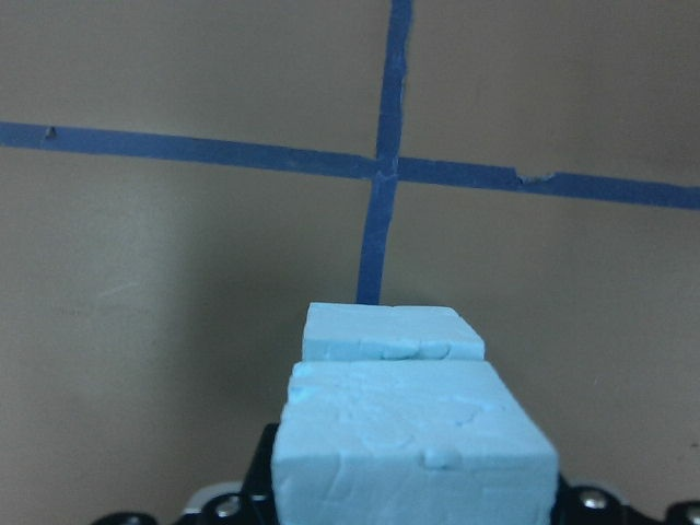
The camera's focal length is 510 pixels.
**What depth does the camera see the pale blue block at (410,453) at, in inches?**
4.4 inches

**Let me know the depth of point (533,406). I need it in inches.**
8.8 inches

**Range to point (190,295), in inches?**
8.6 inches

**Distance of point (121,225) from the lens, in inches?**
8.4 inches

